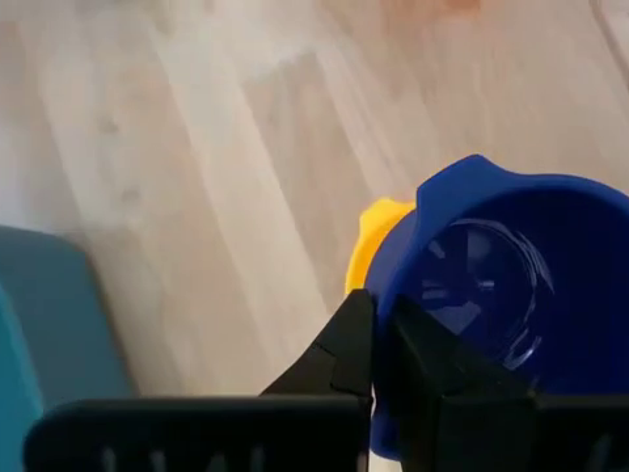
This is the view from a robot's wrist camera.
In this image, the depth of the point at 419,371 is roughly 0.069 meters.
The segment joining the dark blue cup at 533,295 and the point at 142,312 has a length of 0.237 meters.
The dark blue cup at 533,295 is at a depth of 0.132 meters.
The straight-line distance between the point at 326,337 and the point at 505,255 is 0.080 meters.
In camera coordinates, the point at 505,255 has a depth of 0.132 meters.
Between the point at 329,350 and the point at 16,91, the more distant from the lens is the point at 16,91.
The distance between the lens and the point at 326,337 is 0.079 meters.
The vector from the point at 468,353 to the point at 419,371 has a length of 0.009 meters.
